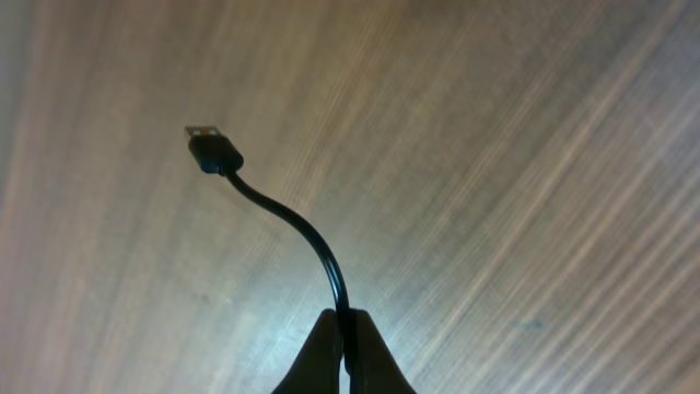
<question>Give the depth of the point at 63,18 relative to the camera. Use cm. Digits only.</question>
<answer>36.0</answer>
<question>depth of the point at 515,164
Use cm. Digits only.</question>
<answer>20.0</answer>
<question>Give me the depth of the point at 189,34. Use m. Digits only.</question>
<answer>0.292</answer>
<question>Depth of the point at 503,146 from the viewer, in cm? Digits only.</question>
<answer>20.2</answer>
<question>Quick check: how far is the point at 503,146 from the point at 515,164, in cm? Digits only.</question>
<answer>1.2</answer>
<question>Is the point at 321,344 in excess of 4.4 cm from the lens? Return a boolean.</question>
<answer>true</answer>
